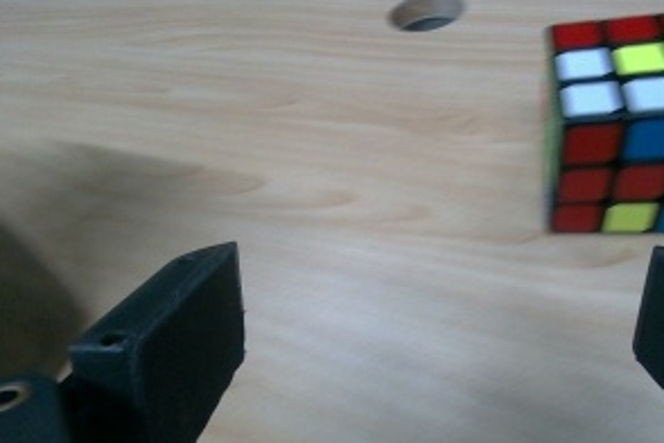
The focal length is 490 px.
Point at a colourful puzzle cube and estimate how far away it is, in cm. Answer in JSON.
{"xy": [656, 105], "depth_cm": 14.3}
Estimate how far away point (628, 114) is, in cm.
14.4
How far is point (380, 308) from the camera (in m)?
0.18
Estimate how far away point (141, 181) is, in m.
0.26
